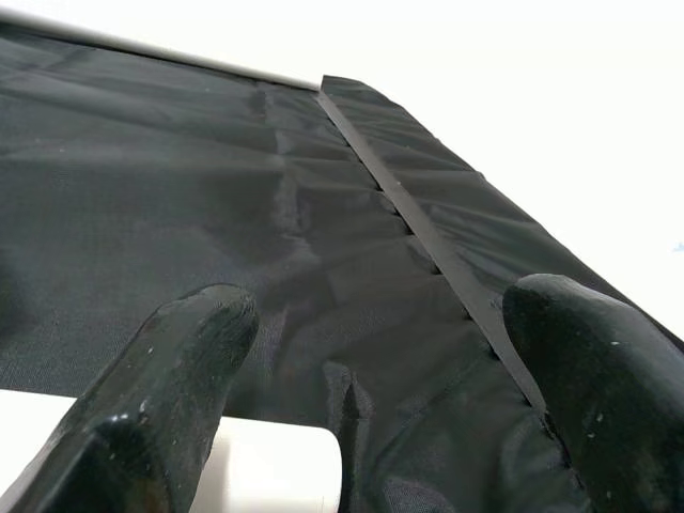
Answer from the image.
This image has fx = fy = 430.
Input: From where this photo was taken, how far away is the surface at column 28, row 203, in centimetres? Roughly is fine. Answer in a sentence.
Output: The depth of the surface at column 28, row 203 is 20 cm.
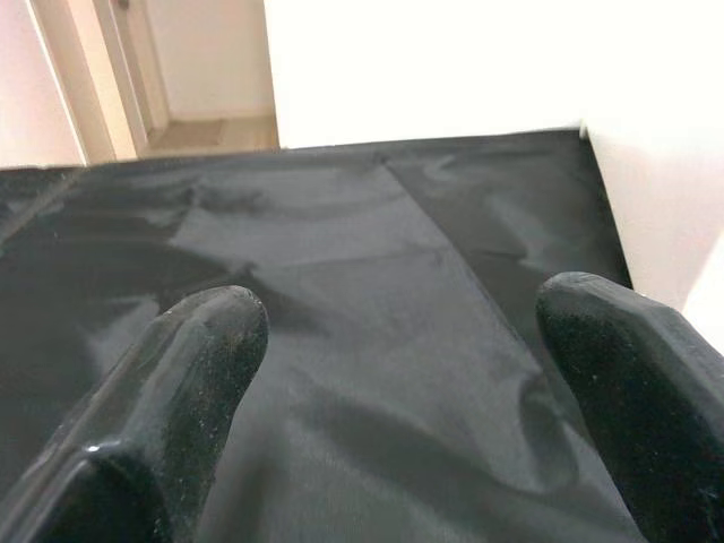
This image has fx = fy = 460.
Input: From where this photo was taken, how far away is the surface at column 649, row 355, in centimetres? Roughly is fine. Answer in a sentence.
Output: The depth of the surface at column 649, row 355 is 7 cm.
